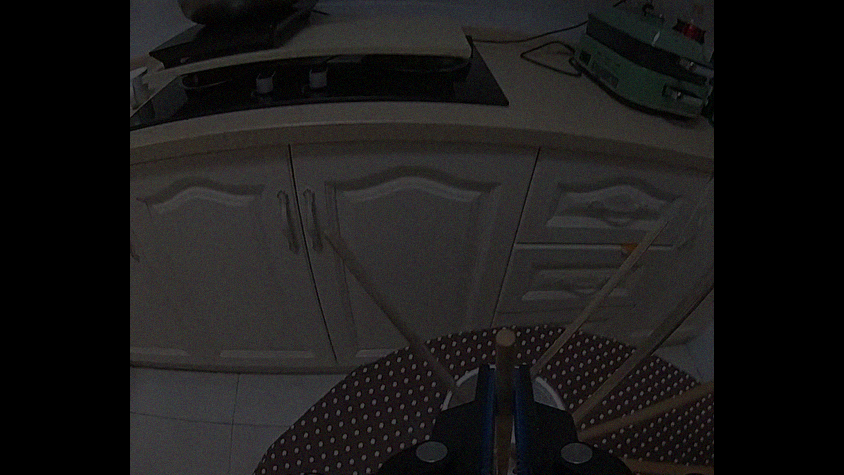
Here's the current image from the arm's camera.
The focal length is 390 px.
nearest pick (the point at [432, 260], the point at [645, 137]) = the point at [645, 137]
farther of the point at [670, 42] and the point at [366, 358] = the point at [366, 358]
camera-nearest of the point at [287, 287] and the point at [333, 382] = the point at [287, 287]
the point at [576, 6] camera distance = 36 inches
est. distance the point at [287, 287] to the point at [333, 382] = 16 inches
